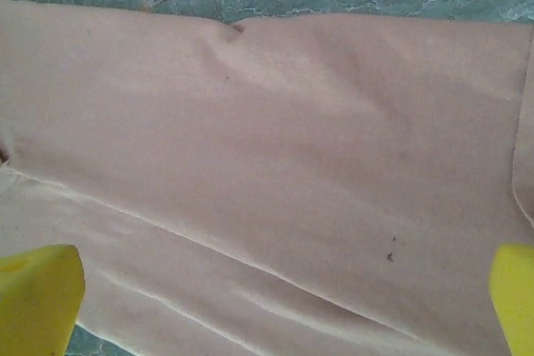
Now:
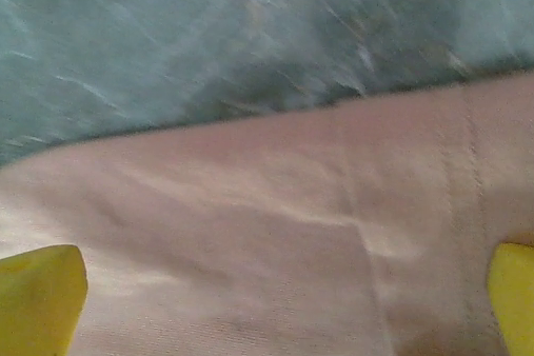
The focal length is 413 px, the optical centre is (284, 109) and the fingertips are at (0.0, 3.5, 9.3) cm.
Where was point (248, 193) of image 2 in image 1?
[454, 63]
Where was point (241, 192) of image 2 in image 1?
[451, 61]
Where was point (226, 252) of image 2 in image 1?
[415, 104]
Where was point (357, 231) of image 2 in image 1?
[518, 103]
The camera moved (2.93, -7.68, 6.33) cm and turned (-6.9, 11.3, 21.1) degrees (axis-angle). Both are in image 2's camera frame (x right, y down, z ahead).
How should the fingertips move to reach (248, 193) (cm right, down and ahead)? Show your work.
Same point in image 1: (454, 63)
Lens distortion: small
With the camera's turn undone = (454, 63) rotated by (6.9, -11.3, -21.1) degrees = (334, -26)
Disparity in y = -26 − 193 = -219 px
Pixels from centre = -26 − 109 = -135 px
Depth = (focal length × move down − pixels from centre × move ahead) ÷ disparity = (413 × (-7.68) − (-135) × 6.33) ÷ (-219) = (-3171.84 − (-854.55)) ÷ (-219) = -2317.29 ÷ (-219) = 10.6 cm
Right of the camera = (x − centre x) × depth ÷ focal length = (248 − 284) × 10.6 ÷ 413 = -0.9 cm
Down from the camera = (y − centre y) × depth ÷ focal length = (193 − 109) × 10.6 ÷ 413 = 2.2 cm
From the fingertips = (right, down, depth) − fingertips = (-0.9, 2.2, 10.6) − (0.0, 3.5, 9.3) = (-0.9, -1.3, 1.3) cm
Would closing now pinch that exact spot? no
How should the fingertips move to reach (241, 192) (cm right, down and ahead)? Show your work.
Same point in image 1: (451, 61)
Lens distortion: small
With the camera's turn undone = (451, 61) rotated by (6.9, -11.3, -21.1) degrees = (331, -27)
Disparity in y = -27 − 192 = -219 px
Pixels from centre = -27 − 109 = -136 px
Depth = (focal length × move down − pixels from centre × move ahead) ÷ disparity = (413 × (-7.68) − (-136) × 6.33) ÷ (-219) = (-3171.84 − (-860.88)) ÷ (-219) = -2310.96 ÷ (-219) = 10.6 cm
Right of the camera = (x − centre x) × depth ÷ focal length = (241 − 284) × 10.6 ÷ 413 = -1.1 cm
Down from the camera = (y − centre y) × depth ÷ focal length = (192 − 109) × 10.6 ÷ 413 = 2.1 cm
From the fingertips = (right, down, depth) − fingertips = (-1.1, 2.1, 10.6) − (0.0, 3.5, 9.3) = (-1.1, -1.4, 1.3) cm
Would closing now pinch that exact spot? no
